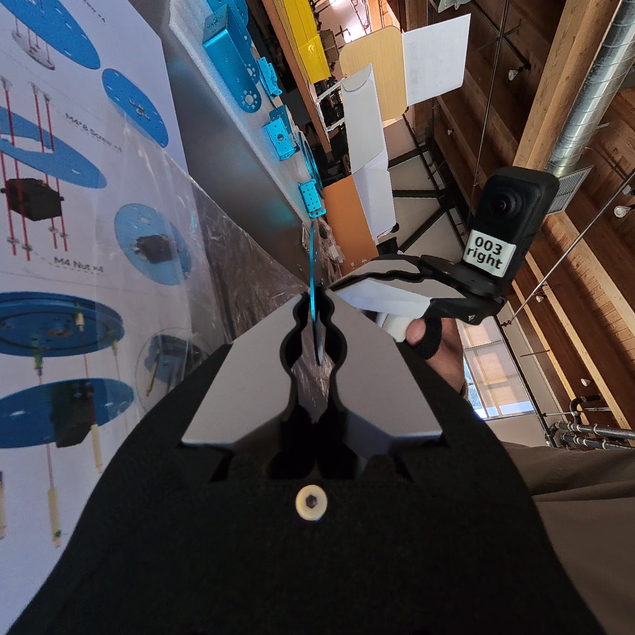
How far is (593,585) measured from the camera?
0.603ft

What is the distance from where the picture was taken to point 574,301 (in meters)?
4.076

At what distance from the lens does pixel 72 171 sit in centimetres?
10.1

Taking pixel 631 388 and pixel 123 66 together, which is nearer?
pixel 123 66

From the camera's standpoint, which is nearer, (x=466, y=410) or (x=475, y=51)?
(x=466, y=410)

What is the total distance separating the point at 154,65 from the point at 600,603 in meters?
0.450

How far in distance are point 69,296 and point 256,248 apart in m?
0.154

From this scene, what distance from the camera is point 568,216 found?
3.371m

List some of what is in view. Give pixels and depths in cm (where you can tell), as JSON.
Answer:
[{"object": "thin round blue metal disc", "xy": [312, 267]}, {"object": "open white box", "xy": [367, 154], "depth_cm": 62.0}]

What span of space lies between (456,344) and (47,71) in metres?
0.289

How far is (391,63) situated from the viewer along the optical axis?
3.419ft

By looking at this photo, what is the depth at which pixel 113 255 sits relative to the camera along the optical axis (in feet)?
0.347

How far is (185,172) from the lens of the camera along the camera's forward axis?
164mm

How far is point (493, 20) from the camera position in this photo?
3.876m

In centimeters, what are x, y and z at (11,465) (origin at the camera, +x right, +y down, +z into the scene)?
(-7.5, 3.6, 6.6)

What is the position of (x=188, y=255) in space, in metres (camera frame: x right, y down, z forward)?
(-0.071, -0.034, 0.147)

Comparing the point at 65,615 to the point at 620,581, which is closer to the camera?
the point at 65,615

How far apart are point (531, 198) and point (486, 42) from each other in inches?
250.03
